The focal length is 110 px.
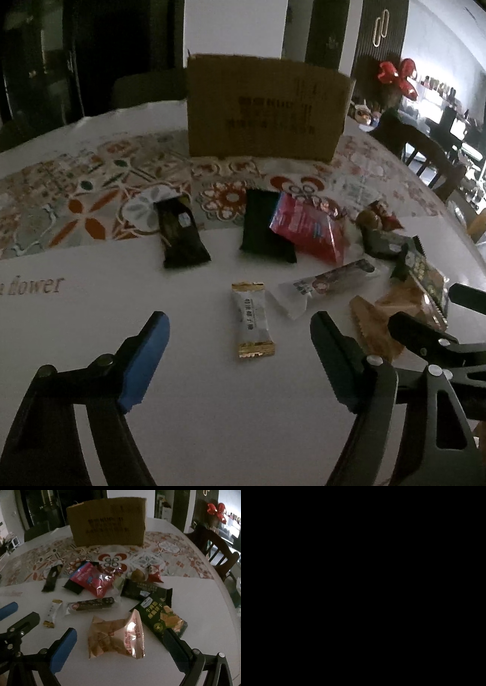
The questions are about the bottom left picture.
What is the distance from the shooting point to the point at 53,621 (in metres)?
0.160

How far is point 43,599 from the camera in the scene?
200 millimetres

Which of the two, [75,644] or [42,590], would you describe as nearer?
[75,644]

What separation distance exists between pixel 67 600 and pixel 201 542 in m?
0.719

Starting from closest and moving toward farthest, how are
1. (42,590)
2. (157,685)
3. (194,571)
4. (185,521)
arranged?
(157,685)
(42,590)
(194,571)
(185,521)

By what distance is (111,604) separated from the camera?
6.56 inches

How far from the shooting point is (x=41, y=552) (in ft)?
1.228

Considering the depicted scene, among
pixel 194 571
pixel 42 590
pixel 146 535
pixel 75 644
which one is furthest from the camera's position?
pixel 146 535

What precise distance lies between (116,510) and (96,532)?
0.096 meters

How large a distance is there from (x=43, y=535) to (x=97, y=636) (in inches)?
35.09

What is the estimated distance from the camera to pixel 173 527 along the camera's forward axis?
463 mm

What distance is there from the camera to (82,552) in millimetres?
311

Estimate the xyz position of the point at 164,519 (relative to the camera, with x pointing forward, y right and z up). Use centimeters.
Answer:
(268.6, 138.9, 221.6)

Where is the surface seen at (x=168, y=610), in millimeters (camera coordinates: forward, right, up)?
(150, 74, -33)

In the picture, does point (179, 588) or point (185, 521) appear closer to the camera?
point (179, 588)

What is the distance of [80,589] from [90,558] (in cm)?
11.7

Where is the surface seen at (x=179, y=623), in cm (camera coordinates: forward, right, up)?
(13.8, 9.0, -5.2)

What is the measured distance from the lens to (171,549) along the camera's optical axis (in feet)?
0.993

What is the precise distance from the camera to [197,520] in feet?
5.130

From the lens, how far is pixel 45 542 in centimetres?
46.5

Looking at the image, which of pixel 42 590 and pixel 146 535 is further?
pixel 146 535

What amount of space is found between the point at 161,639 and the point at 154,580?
10.9cm
